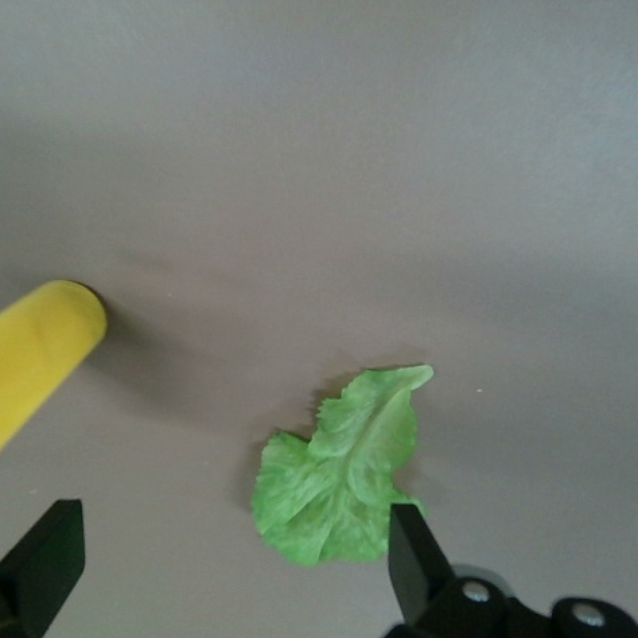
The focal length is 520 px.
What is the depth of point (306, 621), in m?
0.405
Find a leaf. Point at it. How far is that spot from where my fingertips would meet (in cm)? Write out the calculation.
Where the fingertips would meet: pixel (240, 514), depth: about 16.4 cm
Leaf: pixel (323, 491), depth: about 34.3 cm
Forward = object depth - fingertip depth = 34.3 - 16.4 = 17.9 cm
Right of the fingertips: about 4.3 cm
Down from the fingertips: about 5.0 cm
Total distance = sqrt(forward^2 + right^2 + down^2) = sqrt(17.9^2 + 4.3^2 + 5.0^2) = 19.1 cm
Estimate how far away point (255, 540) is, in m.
0.377
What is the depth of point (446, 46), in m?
0.251
